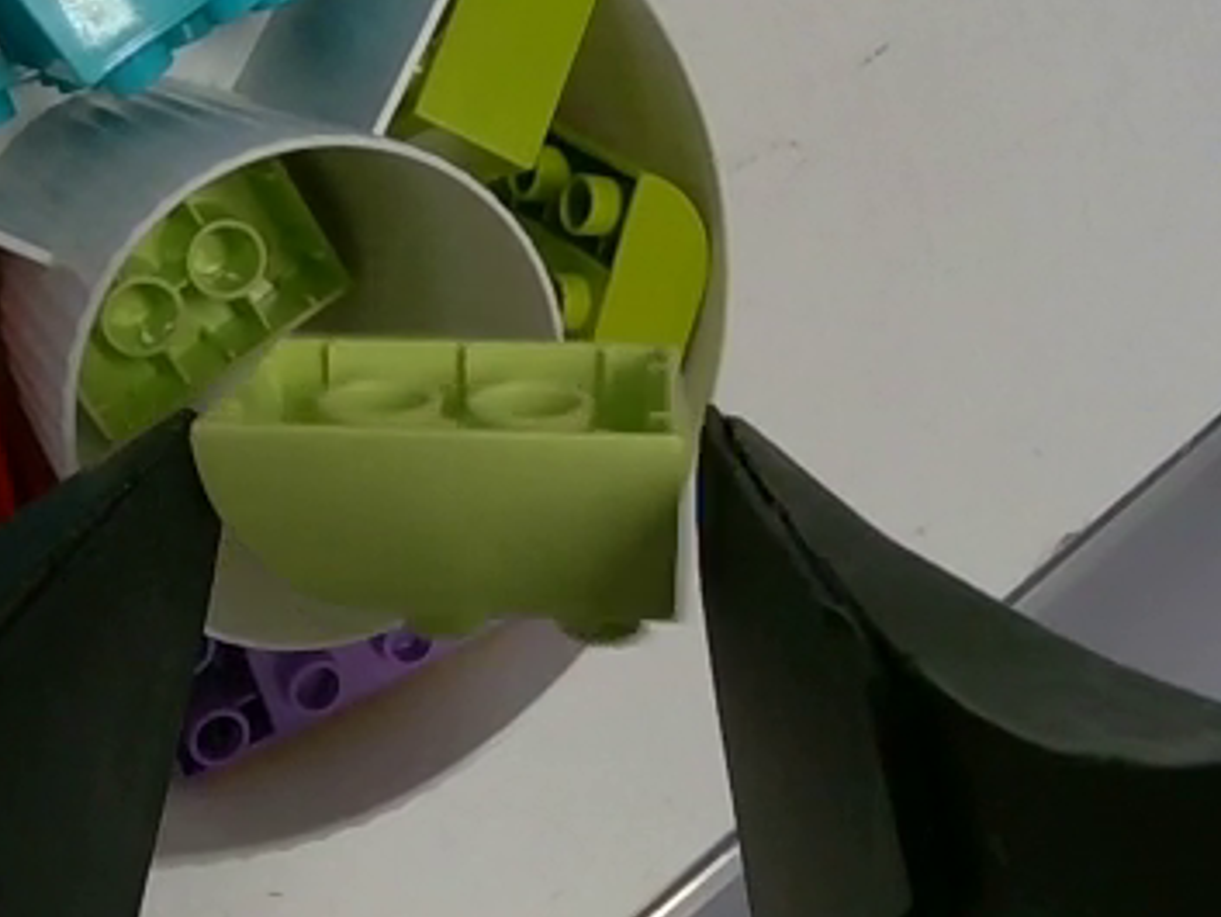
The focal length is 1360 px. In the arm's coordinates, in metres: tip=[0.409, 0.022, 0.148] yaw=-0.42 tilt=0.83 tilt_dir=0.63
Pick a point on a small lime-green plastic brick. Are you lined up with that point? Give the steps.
Small lime-green plastic brick: pixel (454, 489)
Going straight down, the gripper lands at: (455, 444)
Error right in the picture ≈ -0.008 m
Error up in the picture ≈ 0.002 m
Picture right, in the arm's axes = (cos(yaw), sin(yaw)) = (cos(-0.42), sin(-0.42)) = (0.913, -0.408)
Picture up, in the arm's axes = (-sin(yaw), cos(yaw)) = (0.408, 0.913)
Move = error right × picture right + error up × picture up = -0.008 × (0.913, -0.408) + 0.002 × (0.408, 0.913) = (-0.006, 0.005) m
New position = tip + move = (0.409, 0.022) + (-0.006, 0.005) = (0.403, 0.027) m
Distance to move = √((-0.006)² + 0.005²) = 0.008 m
Lined up (within 0.02 m)? 0.008 < 0.02, so yes
